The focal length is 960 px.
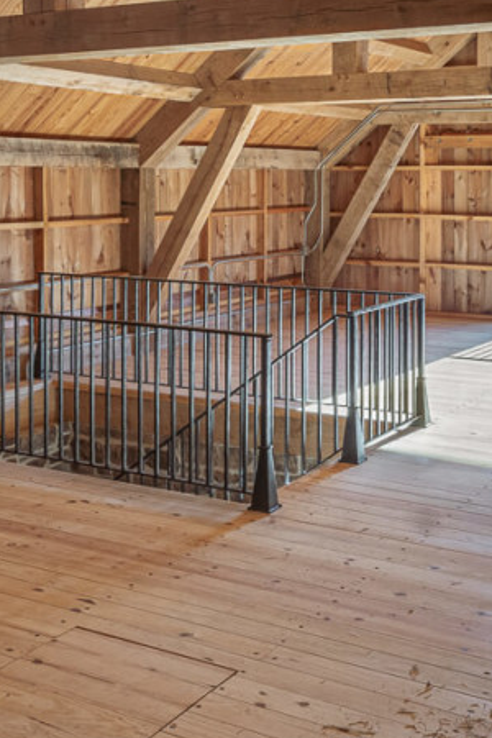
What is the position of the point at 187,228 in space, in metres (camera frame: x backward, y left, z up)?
(-9.46, 0.56, 1.40)

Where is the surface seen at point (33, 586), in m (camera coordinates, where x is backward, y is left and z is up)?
(-4.15, 0.86, -0.88)

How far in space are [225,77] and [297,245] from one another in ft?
16.4

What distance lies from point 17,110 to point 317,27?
17.0ft

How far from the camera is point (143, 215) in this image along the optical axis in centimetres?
1038

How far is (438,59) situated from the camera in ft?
36.3

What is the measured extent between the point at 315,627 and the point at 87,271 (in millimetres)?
7622

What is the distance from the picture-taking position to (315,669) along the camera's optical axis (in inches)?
133

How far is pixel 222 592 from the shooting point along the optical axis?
402 cm

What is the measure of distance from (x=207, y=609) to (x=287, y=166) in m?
9.24

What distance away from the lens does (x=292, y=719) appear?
3.08 metres

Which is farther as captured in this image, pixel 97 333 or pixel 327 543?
pixel 97 333

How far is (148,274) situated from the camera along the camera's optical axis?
10.1 m

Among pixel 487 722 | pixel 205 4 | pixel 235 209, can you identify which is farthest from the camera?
pixel 235 209

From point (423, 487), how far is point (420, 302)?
5.73 ft

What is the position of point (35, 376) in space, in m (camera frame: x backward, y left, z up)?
(-8.70, 1.83, -0.04)

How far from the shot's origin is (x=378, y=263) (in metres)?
13.6

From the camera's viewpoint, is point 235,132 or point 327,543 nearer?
point 327,543

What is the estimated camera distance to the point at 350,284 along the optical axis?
13837 millimetres

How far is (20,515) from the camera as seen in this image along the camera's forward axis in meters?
5.04

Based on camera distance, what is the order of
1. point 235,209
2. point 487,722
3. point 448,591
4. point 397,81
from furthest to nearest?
1. point 235,209
2. point 397,81
3. point 448,591
4. point 487,722

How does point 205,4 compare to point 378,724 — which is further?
point 205,4

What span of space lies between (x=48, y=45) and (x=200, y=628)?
307 centimetres
